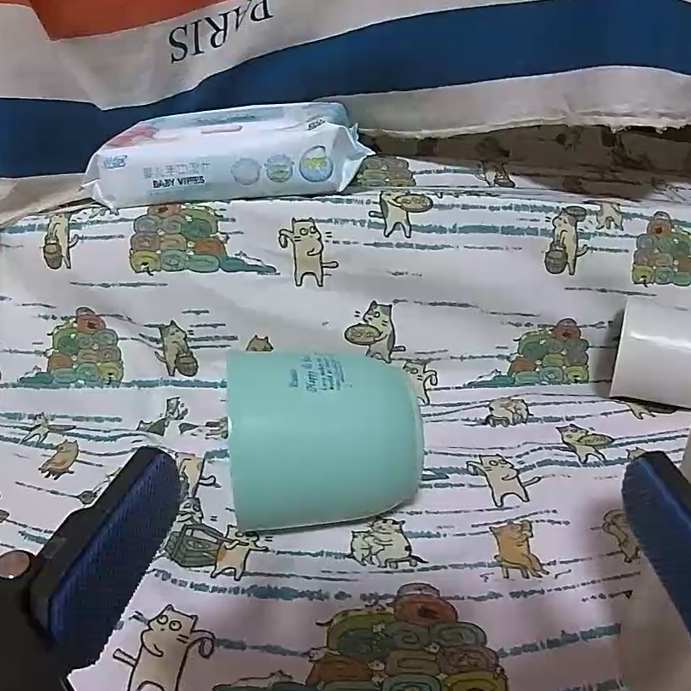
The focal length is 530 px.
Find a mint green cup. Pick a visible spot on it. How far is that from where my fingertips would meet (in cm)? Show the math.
Where the fingertips would meet: at (397, 437), depth ≈ 13.1 cm
Mint green cup: at (327, 440), depth ≈ 22.2 cm
Ahead = object depth - fingertip depth = 22.2 - 13.1 = 9.1 cm
Right of the fingertips ≈ -3.1 cm
Down from the fingertips ≈ 2.6 cm
Distance = sqrt(ahead^2 + right^2 + down^2) = sqrt(9.1^2 + (-3.1)^2 + 2.6^2) = 10.0 cm
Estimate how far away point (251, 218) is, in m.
0.369
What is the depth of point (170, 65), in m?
0.413
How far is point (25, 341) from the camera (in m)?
0.367
